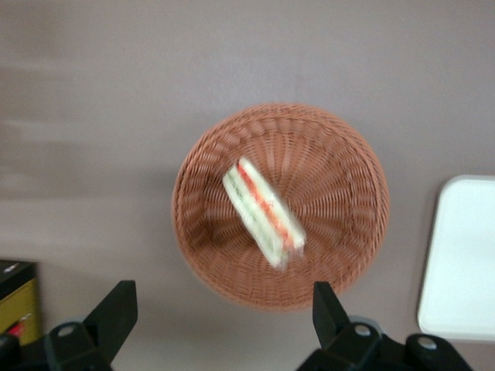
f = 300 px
How deep is the sandwich relative to the fingertips, in the gripper's pointing direction in inches? Format: JSON

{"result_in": 8.1}

Operator question: how far should I jog the arm left/right and up/down to center on the basket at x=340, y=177 in inches? Format: JSON Use signs: + is right and down.

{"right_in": 5.8, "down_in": -0.9}

Relative to where the hand is now, is the sandwich left or right? Format: JSON

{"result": "right"}

What's the remaining forward stroke to the basket in inches? Format: JSON

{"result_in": 11.0}

